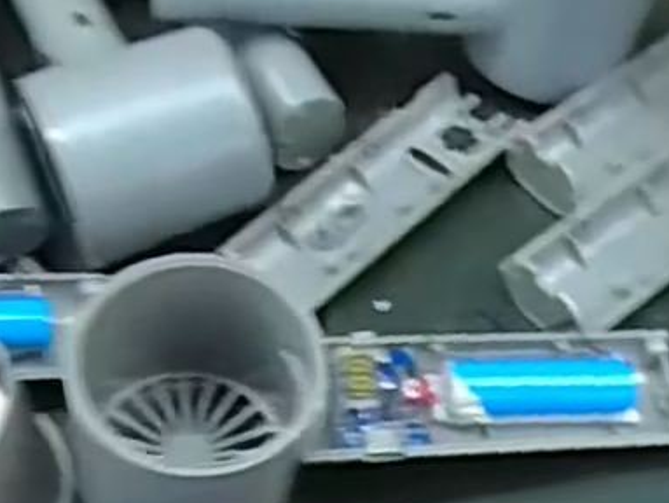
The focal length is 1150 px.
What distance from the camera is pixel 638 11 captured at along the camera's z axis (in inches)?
14.08

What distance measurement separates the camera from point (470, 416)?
0.290 meters

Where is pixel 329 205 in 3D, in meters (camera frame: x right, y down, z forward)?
(-0.002, -0.014, 0.353)

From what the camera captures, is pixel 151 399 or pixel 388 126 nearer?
pixel 151 399

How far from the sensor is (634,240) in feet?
1.118

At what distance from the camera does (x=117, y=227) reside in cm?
32.2

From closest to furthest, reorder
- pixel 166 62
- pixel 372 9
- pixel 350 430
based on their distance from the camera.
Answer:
pixel 350 430 → pixel 166 62 → pixel 372 9

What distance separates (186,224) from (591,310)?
0.390 ft

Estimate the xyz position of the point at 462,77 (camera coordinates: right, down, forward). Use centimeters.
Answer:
(4.2, -5.8, 38.0)

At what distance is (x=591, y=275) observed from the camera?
1.099 feet

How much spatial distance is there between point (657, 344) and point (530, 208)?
0.224 ft

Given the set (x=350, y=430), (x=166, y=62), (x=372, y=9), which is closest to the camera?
(x=350, y=430)

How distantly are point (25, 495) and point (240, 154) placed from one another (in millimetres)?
106

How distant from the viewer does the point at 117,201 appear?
0.317 meters

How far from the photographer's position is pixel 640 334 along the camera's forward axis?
313 mm

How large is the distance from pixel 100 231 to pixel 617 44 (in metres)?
0.173

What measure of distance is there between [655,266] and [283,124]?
118 mm

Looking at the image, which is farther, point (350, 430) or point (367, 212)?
point (367, 212)

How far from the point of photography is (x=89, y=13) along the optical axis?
1.180ft

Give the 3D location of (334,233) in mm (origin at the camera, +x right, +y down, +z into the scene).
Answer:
(0, -6, 349)

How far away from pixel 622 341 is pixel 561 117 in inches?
3.36

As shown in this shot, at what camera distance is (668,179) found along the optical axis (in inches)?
13.92

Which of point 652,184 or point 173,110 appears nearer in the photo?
point 173,110
